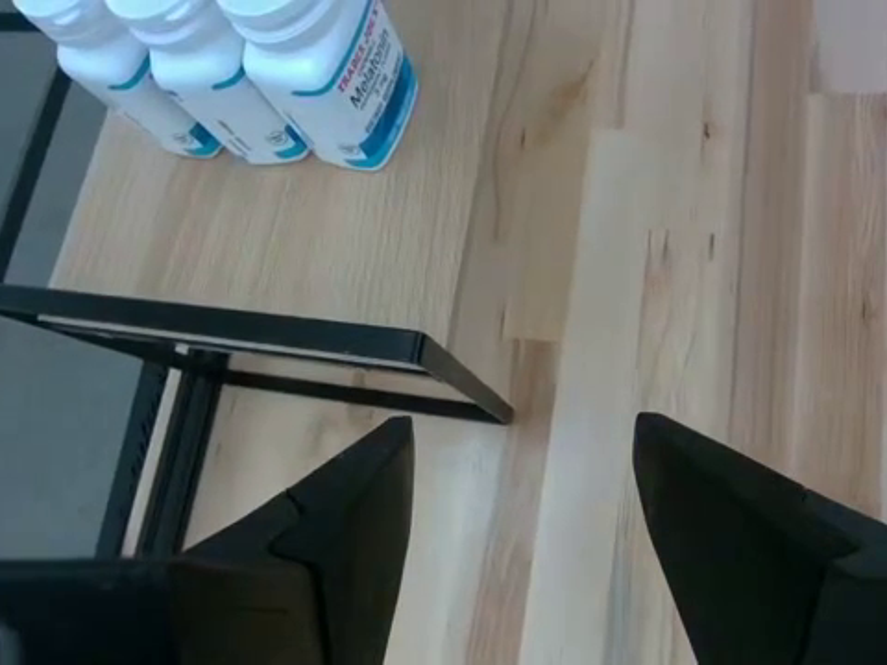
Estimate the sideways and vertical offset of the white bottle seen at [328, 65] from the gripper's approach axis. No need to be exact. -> Left 57 mm, then up 73 mm
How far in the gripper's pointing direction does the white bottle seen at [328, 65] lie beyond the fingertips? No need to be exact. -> 119 mm
